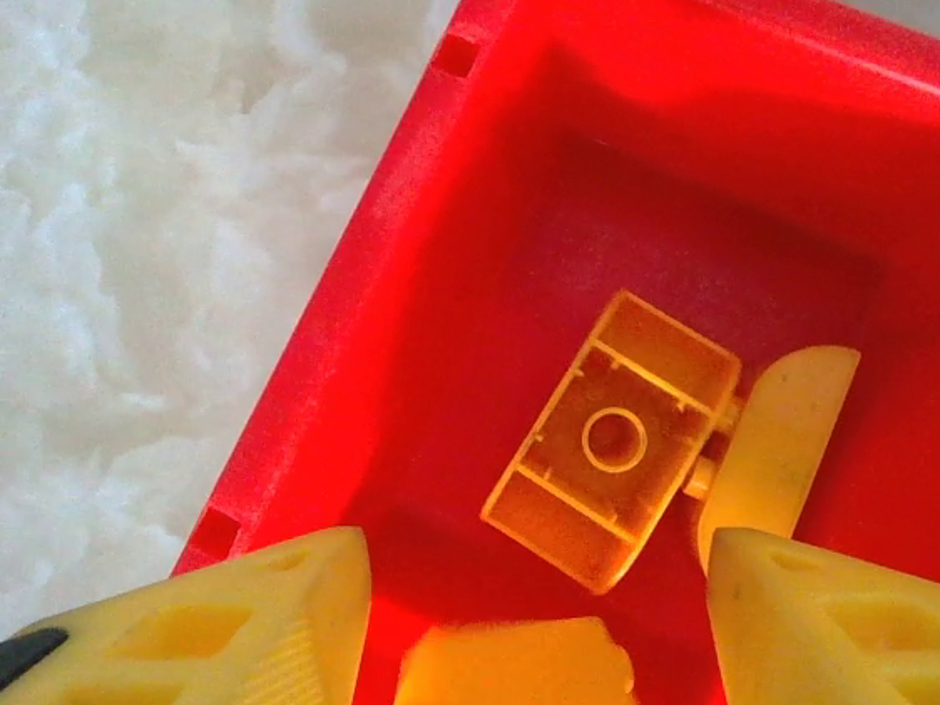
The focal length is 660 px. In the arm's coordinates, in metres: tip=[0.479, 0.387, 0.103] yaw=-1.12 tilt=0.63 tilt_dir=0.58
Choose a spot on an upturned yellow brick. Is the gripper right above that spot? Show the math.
Upturned yellow brick: at (611, 439)
Where the gripper would land: (562, 509)
Gap right in the image ≈ 0.012 m
Gap up in the image ≈ 0.016 m
Image right, in the arm's axes = (cos(yaw), sin(yaw)) = (cos(-1.12), sin(-1.12)) = (0.436, -0.900)
Image up, in the arm's axes = (-sin(yaw), cos(yaw)) = (0.900, 0.436)
Move = gap right * image right + gap up * image up = 0.012 * (0.436, -0.900) + 0.016 * (0.900, 0.436) = (0.020, -0.004) m
Target = tip + move = (0.479, 0.387) + (0.020, -0.004) = (0.499, 0.383) m
Distance to move = sqrt(0.020^2 + (-0.004)^2) = 0.02040 m
Lined up (within 0.02 m)? 0.02040 >= 0.02, so no
